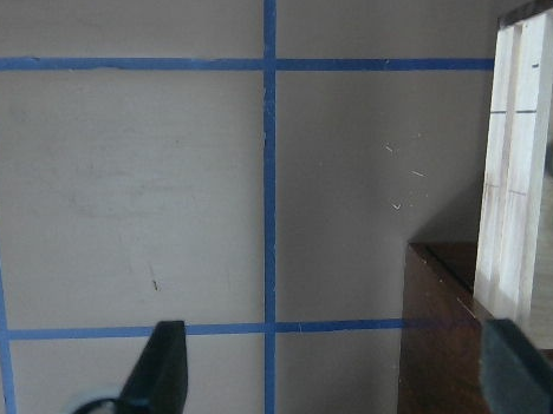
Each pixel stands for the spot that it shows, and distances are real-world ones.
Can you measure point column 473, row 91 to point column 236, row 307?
11 inches.
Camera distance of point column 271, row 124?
18 inches.
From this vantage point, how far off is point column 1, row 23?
17 inches.
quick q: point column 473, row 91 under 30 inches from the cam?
Yes.
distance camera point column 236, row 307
20 inches.
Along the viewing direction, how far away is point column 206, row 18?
17 inches.
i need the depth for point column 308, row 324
20 inches.
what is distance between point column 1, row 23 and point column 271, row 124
9 inches.
